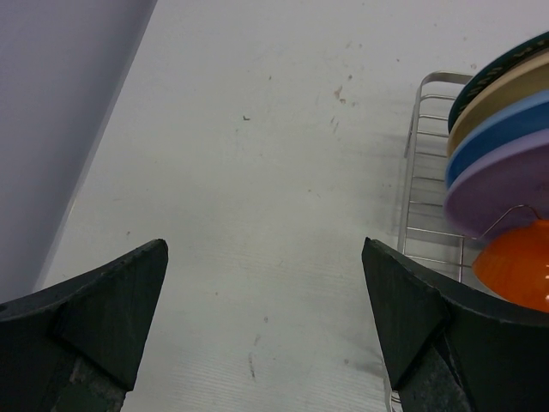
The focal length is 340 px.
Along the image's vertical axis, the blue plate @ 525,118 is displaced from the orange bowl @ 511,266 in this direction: up.
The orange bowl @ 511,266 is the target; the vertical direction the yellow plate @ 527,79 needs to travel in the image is down.
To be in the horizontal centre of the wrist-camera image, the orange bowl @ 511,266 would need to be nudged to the left.
